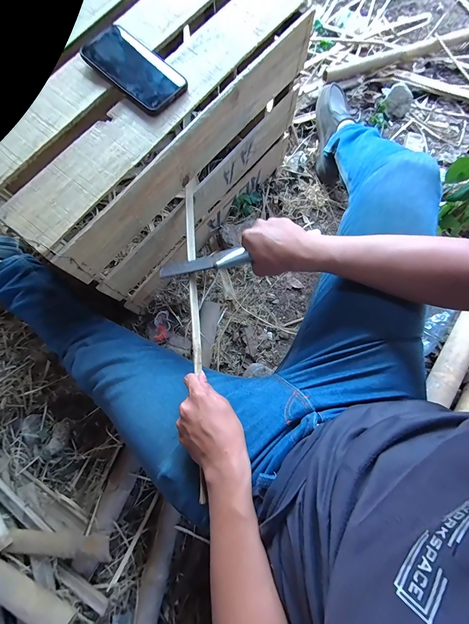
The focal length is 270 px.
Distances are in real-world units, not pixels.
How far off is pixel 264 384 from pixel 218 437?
11.7cm

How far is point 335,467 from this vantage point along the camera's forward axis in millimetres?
273

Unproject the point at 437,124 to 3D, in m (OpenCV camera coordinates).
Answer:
(0.607, -0.563, 0.806)

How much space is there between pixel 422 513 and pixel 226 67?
590mm

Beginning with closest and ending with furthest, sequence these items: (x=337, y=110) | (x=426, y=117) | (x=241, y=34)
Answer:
1. (x=241, y=34)
2. (x=337, y=110)
3. (x=426, y=117)

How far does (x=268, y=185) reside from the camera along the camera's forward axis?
756mm

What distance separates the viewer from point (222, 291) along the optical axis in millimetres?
692

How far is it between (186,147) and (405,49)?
93.2cm

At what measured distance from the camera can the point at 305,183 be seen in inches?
29.81

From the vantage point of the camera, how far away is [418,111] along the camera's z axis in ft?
2.668

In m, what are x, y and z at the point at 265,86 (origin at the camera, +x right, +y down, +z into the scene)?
(0.055, -0.404, 0.483)

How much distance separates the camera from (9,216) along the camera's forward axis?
0.367 metres

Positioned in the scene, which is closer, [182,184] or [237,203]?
[182,184]

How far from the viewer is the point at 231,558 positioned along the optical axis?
0.949ft

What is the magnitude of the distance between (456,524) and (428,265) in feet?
0.828

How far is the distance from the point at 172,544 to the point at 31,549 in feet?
0.895

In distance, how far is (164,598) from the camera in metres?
0.544

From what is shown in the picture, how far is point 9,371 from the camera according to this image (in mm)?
666

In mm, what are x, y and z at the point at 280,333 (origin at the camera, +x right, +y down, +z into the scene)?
(115, 54, 671)

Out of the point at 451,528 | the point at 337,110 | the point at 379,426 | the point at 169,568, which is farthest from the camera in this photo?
the point at 337,110

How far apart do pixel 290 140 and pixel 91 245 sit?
66.6 cm

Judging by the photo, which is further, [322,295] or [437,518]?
[322,295]

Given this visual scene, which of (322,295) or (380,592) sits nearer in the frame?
(380,592)
